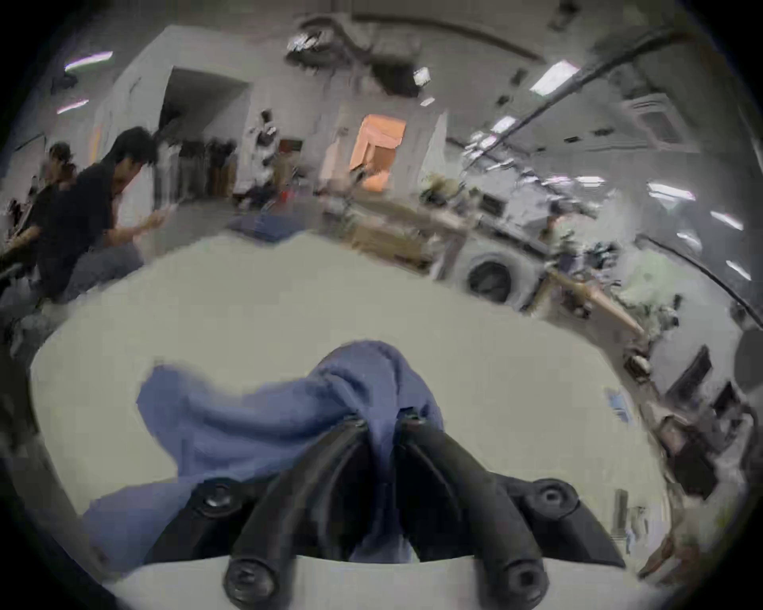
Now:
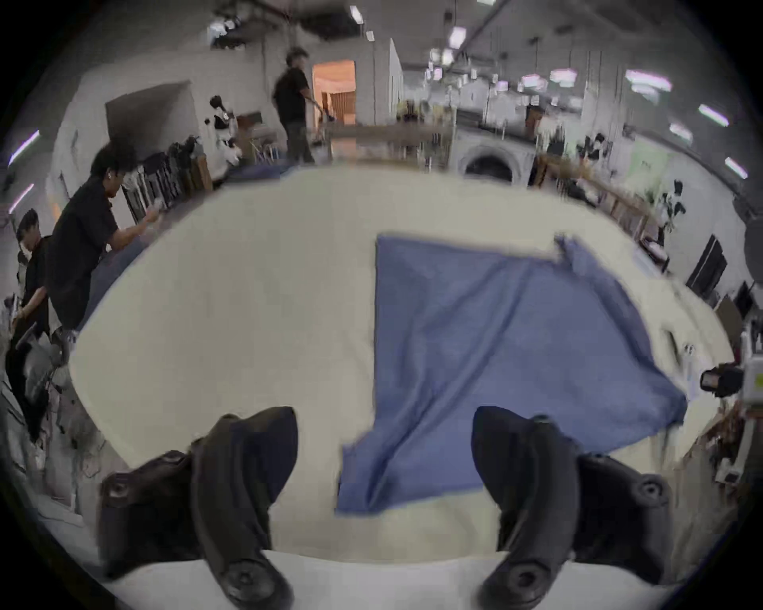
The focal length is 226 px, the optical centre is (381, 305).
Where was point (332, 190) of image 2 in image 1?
[316, 285]
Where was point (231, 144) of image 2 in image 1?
[266, 163]
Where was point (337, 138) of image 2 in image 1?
[358, 203]
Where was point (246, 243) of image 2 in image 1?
[205, 334]
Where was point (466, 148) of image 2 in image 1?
[476, 252]
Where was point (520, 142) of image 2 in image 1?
[531, 255]
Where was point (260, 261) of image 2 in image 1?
[209, 371]
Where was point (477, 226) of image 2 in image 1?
[450, 381]
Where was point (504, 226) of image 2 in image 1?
[481, 381]
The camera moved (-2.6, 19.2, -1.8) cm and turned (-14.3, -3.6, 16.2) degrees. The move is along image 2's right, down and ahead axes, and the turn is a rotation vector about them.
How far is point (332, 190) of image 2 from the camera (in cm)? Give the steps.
In image 1: (316, 285)
Lens distortion: too large to triangulate
Depth by eye ~ 62.9 cm
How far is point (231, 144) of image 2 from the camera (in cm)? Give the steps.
In image 1: (266, 163)
Lens distortion: too large to triangulate
Depth by eye ~ 234.6 cm
